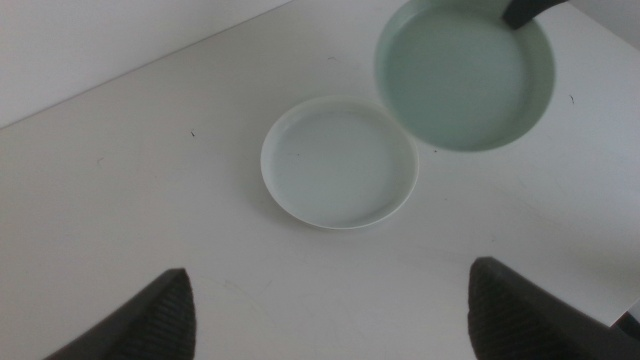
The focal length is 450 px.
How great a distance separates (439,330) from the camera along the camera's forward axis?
0.453 metres

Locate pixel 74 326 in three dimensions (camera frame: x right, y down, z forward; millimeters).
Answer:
(-252, 145, 457)

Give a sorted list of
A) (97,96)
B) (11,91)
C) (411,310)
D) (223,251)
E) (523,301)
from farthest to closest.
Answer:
1. (97,96)
2. (11,91)
3. (223,251)
4. (411,310)
5. (523,301)

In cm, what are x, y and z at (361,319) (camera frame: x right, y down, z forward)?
(3.7, 13.9, 45.9)

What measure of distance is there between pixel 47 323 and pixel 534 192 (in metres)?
0.549

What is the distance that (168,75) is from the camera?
2.107 ft

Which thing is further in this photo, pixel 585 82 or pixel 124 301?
pixel 585 82

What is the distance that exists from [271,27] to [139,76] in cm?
20.7

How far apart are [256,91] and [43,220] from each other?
30.3 cm

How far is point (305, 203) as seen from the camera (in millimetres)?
522

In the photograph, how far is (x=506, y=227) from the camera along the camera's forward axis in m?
0.513

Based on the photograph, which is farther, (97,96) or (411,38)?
(97,96)

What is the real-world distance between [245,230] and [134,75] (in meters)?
0.301

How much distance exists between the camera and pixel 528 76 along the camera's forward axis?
458 mm

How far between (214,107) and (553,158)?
44.0 centimetres

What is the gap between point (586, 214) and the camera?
520 mm

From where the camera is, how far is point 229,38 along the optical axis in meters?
0.683

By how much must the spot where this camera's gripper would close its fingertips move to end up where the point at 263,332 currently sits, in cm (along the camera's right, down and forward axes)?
(-6.5, 12.1, 33.4)

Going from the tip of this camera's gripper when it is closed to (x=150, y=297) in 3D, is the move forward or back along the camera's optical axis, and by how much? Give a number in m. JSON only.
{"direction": "back", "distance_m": 0.022}

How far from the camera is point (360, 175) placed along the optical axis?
21.33 inches

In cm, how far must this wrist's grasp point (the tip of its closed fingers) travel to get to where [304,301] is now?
36.3

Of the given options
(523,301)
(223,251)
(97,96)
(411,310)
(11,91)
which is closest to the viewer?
(523,301)

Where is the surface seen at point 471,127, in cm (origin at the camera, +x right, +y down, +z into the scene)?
(14.6, -5.5, 45.1)

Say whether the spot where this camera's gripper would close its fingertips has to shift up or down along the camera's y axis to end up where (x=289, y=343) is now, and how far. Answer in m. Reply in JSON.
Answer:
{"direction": "down", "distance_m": 0.130}

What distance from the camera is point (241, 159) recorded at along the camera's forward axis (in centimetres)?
56.5

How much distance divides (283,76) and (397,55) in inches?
8.38

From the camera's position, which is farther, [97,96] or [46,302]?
[97,96]
